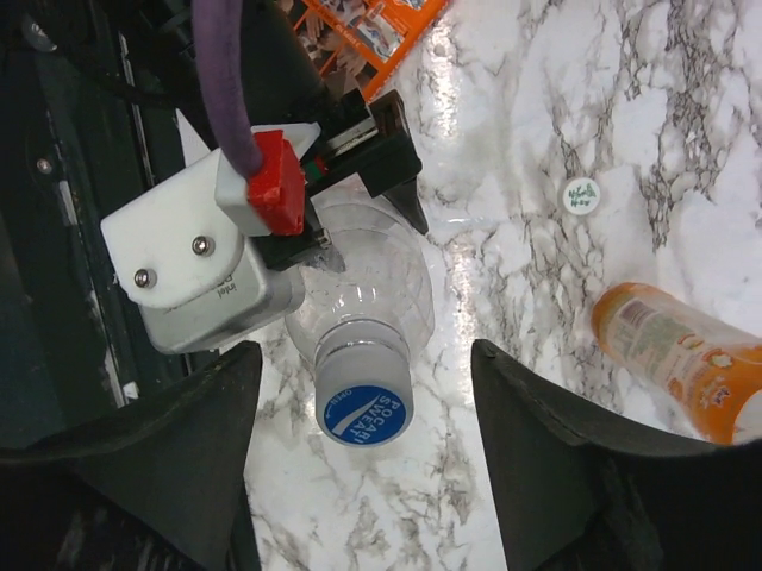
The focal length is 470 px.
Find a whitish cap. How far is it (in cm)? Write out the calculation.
Position in the image: (580, 194)
Edge pixels: (562, 196), (600, 196)
Size in pixels = 600 - 562 = 38 px
True size ≈ 3.0 cm
Distance = focal length · true size / size in pixels = 470 · 3.0 / 38 = 37.1 cm
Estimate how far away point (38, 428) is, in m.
0.438
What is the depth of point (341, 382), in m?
0.135
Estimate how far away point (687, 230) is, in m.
0.377
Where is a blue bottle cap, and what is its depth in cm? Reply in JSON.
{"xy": [363, 411], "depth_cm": 13.8}
